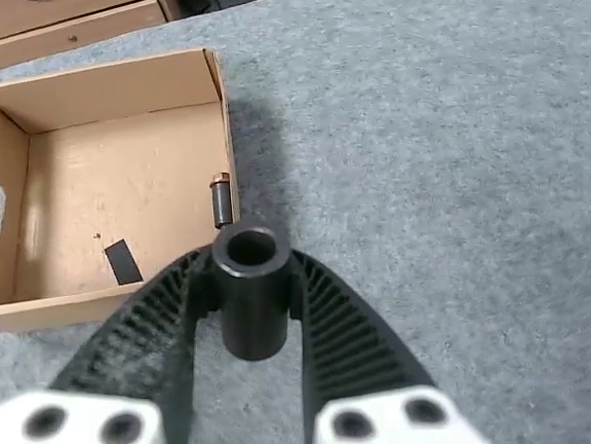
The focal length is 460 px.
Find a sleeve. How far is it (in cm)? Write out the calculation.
Location: (253, 312)
Edge pixels: (220, 290), (292, 287)
Apparent span = sqrt((292 - 220)^2 + (290 - 287)^2) = 72 px
True span ≈ 1.9 cm
Distance = focal length * true span / apparent span = 460 * 1.9 / 72 = 12.1 cm
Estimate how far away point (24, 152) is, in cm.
40.9
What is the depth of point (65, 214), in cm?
38.7
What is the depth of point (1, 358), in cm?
34.7
